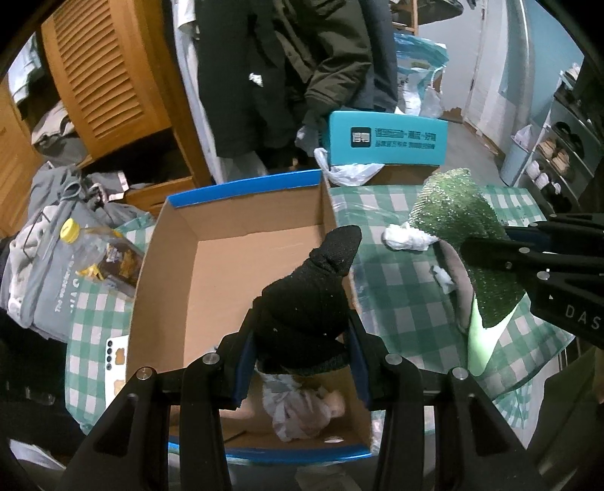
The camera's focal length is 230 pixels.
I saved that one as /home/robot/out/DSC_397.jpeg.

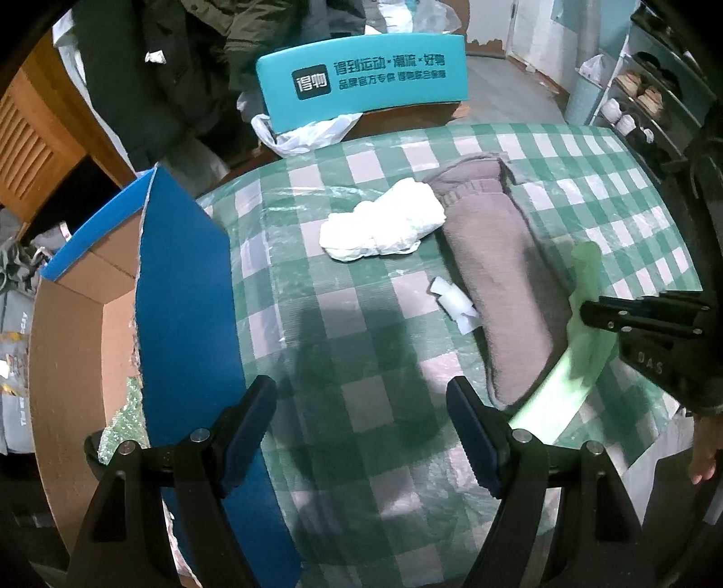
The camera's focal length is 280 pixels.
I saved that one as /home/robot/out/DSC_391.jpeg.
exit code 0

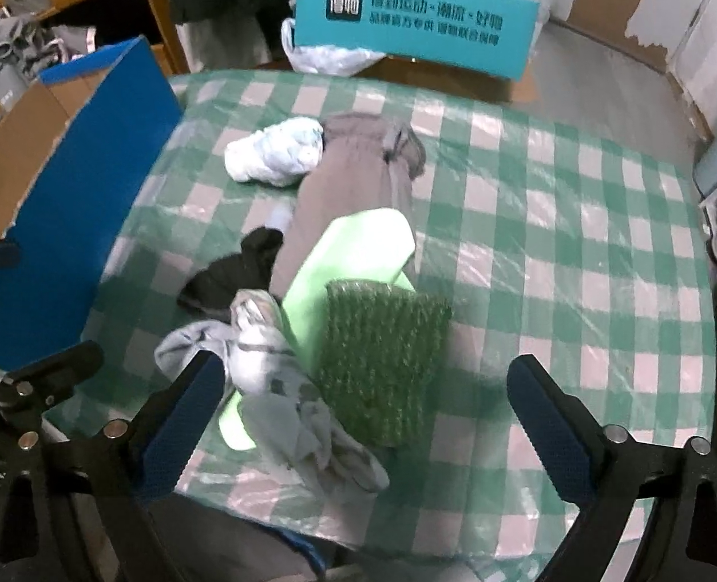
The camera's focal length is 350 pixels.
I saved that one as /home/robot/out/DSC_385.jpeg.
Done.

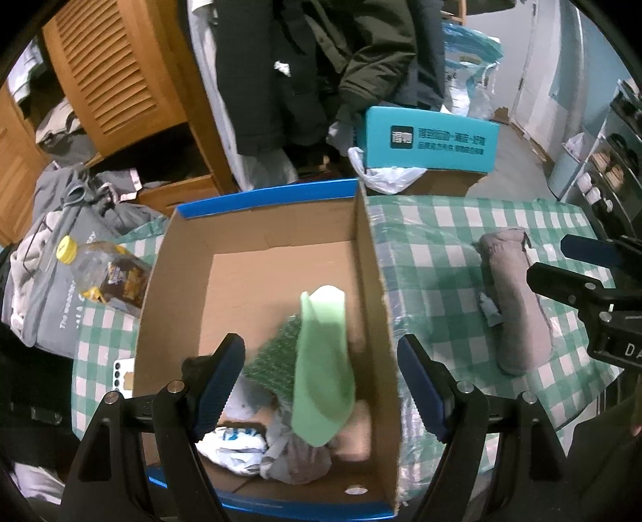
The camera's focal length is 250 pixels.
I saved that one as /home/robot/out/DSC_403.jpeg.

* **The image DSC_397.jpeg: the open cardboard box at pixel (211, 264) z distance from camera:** 0.348 meters.
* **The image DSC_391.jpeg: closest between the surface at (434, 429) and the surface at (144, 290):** The surface at (144, 290).
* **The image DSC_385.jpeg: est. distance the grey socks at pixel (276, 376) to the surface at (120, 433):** 0.125 meters.
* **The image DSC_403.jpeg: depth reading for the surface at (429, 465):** 0.183 meters.
